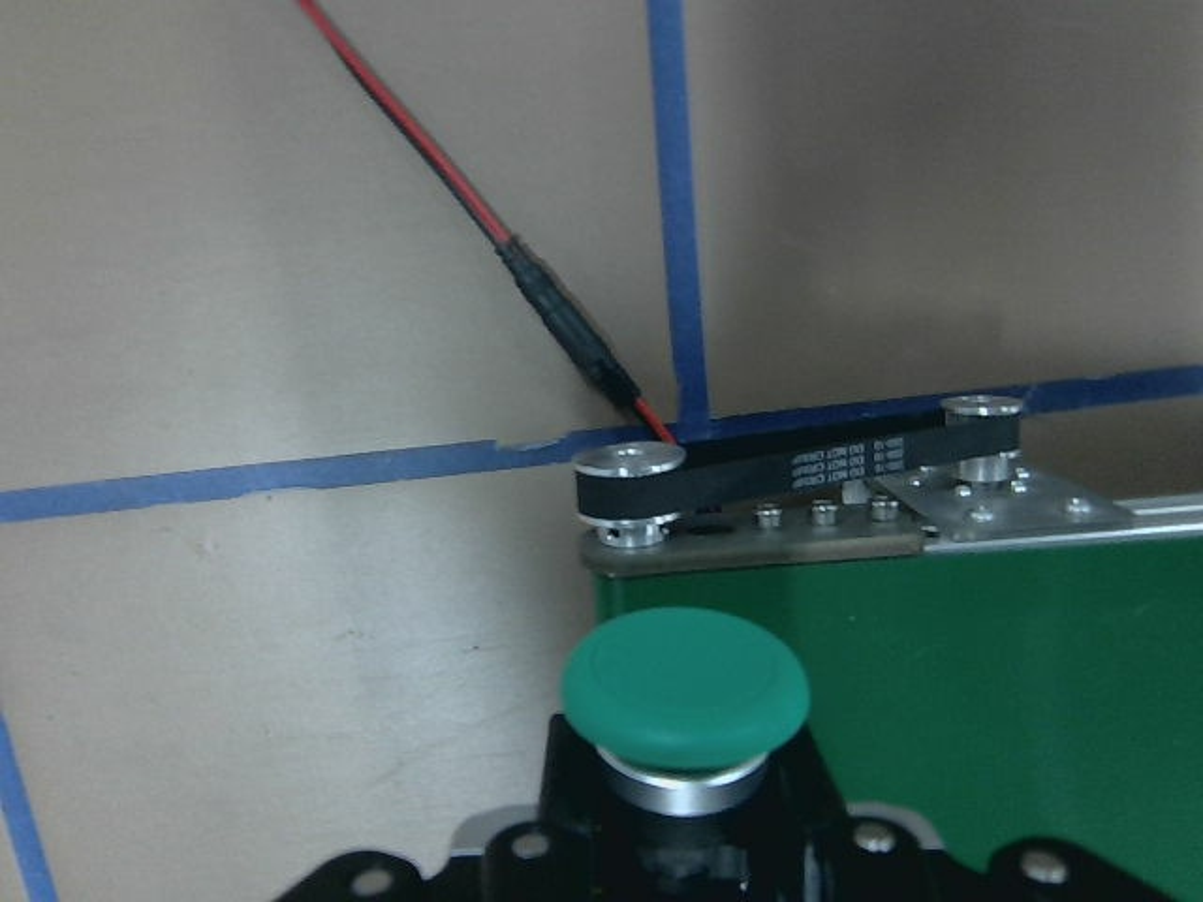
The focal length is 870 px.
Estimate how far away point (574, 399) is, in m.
0.270
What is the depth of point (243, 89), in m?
0.245
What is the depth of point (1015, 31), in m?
0.251
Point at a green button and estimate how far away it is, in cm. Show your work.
Location: (670, 686)
Opposite edges: (562, 688), (807, 688)
Size in the image = 807 - 562 = 245 px
Physical size: about 4.0 cm
Depth = focal length * physical size / size in the image = 870 * 4.0 / 245 = 14.2 cm
